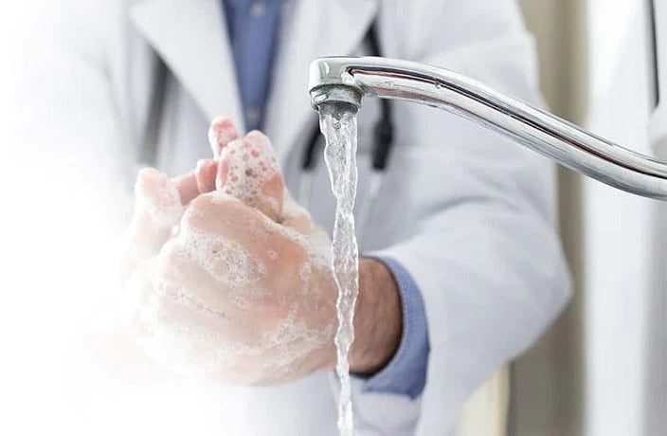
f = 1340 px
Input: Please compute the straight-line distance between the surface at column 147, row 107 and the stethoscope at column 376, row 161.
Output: 16.6 cm
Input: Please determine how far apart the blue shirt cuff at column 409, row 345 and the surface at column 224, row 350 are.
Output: 15.4 cm
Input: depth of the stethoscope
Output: 91.3 cm
